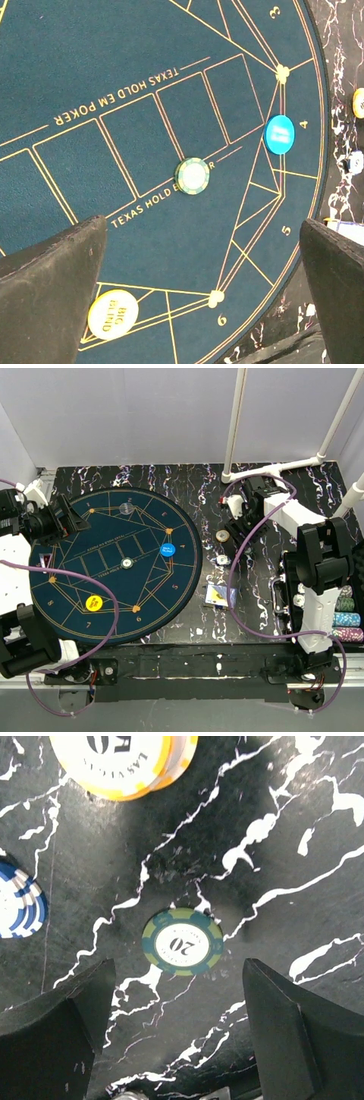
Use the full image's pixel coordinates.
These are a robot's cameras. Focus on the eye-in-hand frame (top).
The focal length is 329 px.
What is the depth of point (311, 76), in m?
0.45
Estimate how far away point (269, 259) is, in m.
0.45
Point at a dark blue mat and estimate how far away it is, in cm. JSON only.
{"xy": [42, 76], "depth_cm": 27.1}
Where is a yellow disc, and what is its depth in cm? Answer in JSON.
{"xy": [113, 314], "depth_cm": 32.7}
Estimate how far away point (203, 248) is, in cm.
38.5
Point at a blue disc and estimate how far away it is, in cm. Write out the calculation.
Location: (280, 134)
Opposite edges: (279, 115), (279, 154)
Apparent size = 154 - 115 = 39 px
Physical size ≈ 5.0 cm
Depth = focal length · physical size / apparent size = 329 · 5.0 / 39 = 42.2 cm
